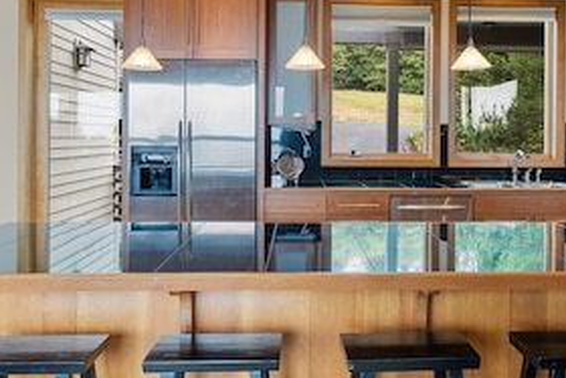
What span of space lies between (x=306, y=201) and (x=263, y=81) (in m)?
0.88

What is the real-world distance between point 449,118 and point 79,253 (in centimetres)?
353

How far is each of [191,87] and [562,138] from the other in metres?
2.98

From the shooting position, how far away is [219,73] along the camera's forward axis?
4.14m

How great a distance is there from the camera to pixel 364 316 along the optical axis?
80.2 inches

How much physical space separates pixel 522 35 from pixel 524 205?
1579 millimetres

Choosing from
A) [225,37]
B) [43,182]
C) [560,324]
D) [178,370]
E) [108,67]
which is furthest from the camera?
[108,67]

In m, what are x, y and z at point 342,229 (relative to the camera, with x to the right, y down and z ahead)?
(0.24, 0.15, 2.43)

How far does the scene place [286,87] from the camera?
4540mm

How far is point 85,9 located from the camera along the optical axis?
4865mm

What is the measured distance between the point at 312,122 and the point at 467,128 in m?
1.33

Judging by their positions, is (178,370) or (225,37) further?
(225,37)

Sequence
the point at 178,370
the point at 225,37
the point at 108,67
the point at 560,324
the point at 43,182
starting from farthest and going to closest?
1. the point at 108,67
2. the point at 43,182
3. the point at 225,37
4. the point at 560,324
5. the point at 178,370

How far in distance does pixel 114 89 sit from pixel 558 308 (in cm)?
587

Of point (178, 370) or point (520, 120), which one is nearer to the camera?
point (178, 370)

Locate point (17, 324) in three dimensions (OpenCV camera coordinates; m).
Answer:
(-0.84, 0.42, 2.05)

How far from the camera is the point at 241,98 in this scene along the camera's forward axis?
4140mm

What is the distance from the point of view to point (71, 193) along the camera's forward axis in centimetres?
578

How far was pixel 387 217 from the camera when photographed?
427 centimetres

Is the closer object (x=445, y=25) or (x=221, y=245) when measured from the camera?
(x=221, y=245)

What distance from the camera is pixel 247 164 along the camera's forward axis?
4.18 m

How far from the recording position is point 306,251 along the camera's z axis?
1968 mm

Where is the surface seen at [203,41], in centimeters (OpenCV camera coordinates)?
(-54, -104, 418)
